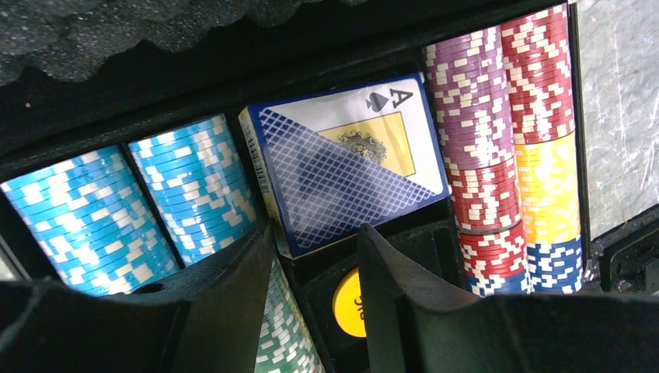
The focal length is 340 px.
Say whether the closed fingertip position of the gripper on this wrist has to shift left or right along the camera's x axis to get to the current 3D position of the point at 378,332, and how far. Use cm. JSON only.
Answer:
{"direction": "right", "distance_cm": 1.9}

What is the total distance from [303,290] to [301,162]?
0.07 meters

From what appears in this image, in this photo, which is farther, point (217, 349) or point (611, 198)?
point (611, 198)

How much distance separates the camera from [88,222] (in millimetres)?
121

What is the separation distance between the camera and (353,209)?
15.4cm

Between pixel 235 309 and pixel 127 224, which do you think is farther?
pixel 127 224

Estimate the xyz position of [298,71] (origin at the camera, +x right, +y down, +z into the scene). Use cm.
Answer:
(-1.3, -5.0, 14.3)

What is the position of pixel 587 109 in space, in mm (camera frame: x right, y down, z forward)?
(197, -60, 253)

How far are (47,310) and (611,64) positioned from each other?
0.34m

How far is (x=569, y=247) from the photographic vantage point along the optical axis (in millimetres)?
208

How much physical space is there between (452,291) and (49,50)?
0.13 meters

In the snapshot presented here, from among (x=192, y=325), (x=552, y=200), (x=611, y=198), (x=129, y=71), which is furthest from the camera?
(x=611, y=198)

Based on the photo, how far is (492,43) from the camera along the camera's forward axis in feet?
0.52

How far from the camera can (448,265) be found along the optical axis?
218 mm

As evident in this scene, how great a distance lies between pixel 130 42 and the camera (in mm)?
104

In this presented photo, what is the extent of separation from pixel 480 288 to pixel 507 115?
0.348 feet

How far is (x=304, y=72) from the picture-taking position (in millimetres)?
143

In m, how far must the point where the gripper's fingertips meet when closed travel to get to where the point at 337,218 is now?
0.01

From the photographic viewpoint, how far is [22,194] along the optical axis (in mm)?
115

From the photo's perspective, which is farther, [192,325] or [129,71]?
[129,71]

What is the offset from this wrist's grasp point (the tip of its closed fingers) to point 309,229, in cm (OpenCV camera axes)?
(-0.2, 0.0, -0.3)

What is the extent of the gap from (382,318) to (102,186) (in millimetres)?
111

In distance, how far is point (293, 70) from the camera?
0.14 m

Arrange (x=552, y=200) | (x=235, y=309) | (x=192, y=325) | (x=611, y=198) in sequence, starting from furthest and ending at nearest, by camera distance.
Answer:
(x=611, y=198), (x=552, y=200), (x=235, y=309), (x=192, y=325)

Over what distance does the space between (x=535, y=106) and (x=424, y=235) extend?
0.10 meters

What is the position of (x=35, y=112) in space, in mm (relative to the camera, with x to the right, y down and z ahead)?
(-100, -26, 114)

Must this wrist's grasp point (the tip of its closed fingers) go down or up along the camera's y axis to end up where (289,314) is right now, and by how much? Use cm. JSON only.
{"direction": "down", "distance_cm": 4.3}
